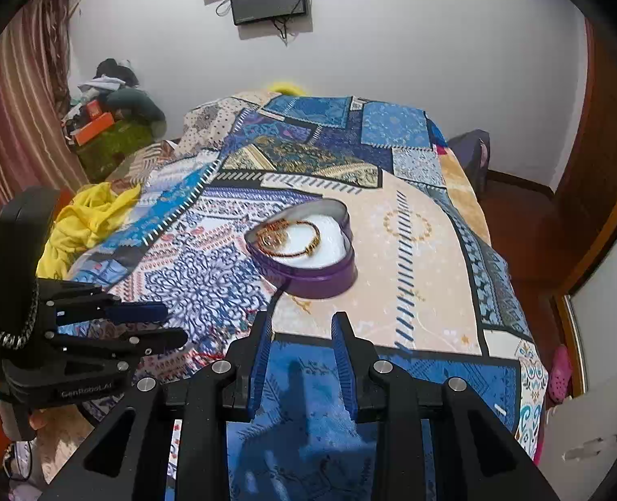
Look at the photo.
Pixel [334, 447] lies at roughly 11.0 centimetres from the camera.
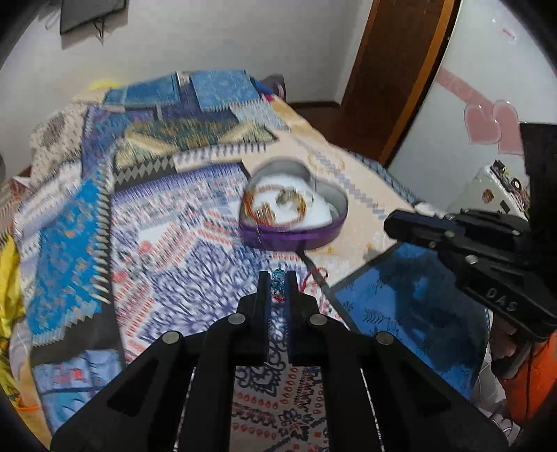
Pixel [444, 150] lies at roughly 80.9 centimetres from the camera.
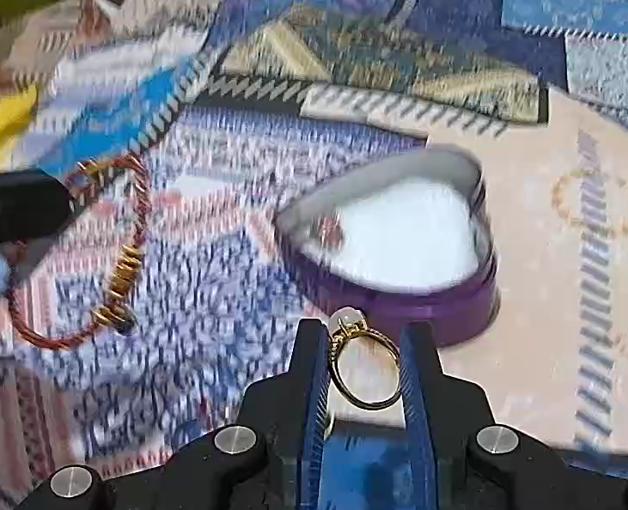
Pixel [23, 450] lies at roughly 18.4 centimetres from the camera.
